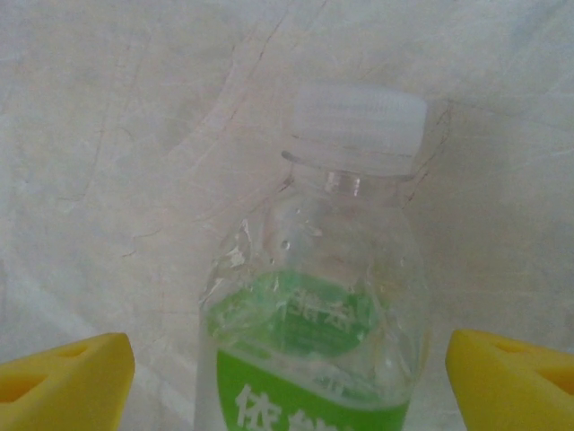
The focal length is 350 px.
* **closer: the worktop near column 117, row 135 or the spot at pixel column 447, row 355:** spot at pixel column 447, row 355
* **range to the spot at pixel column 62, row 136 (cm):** 17.5
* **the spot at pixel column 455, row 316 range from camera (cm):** 11.6
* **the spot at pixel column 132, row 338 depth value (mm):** 184
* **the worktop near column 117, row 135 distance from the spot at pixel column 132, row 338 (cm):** 10.5
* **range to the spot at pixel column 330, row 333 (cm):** 7.9
